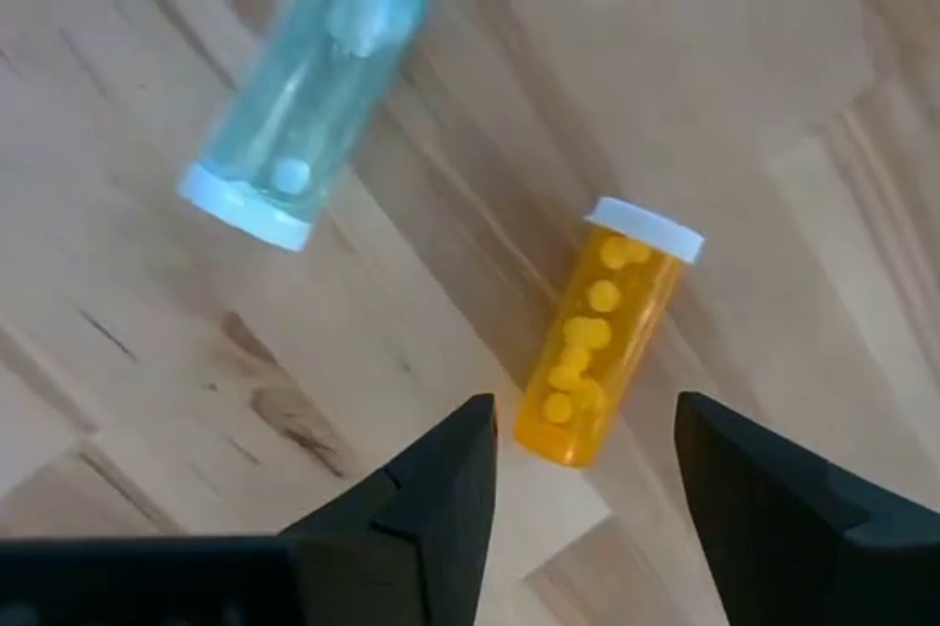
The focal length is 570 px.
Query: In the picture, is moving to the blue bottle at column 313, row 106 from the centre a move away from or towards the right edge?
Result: away from
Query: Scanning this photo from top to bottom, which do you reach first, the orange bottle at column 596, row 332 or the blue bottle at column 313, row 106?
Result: the blue bottle
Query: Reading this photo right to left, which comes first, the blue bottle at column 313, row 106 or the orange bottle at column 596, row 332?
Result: the orange bottle
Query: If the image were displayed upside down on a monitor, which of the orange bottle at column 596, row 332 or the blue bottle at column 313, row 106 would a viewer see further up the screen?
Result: the orange bottle
